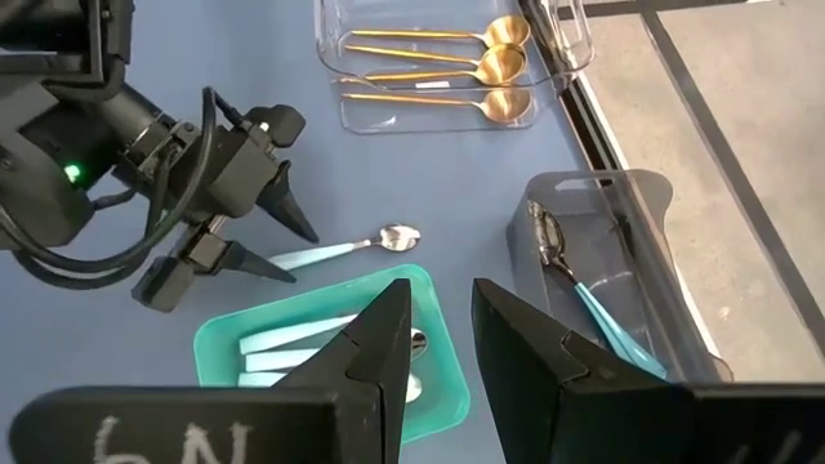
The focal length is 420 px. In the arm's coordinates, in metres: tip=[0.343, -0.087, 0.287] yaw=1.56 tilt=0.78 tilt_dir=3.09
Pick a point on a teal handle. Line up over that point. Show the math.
Teal handle: at (606, 321)
Spot straight below the gripper: (407, 381)
Offset right in the image ≈ 0.183 m
Offset up in the image ≈ 0.052 m
Image right, in the arm's axes = (cos(yaw), sin(yaw)) = (cos(1.56), sin(1.56)) = (0.011, 1.000)
Image up, in the arm's axes = (-sin(yaw), cos(yaw)) = (-1.000, 0.011)
Move = offset right · image right + offset up · image up = 0.183 · (0.011, 1.000) + 0.052 · (-1.000, 0.011) = (-0.050, 0.184) m
New position = tip + move = (0.343, -0.087) + (-0.050, 0.184) = (0.293, 0.097) m
Length of the move = √((-0.050)² + 0.184²) = 0.191 m
Lined up before moving (within 0.02 m)? 0.191 ≥ 0.02, so no
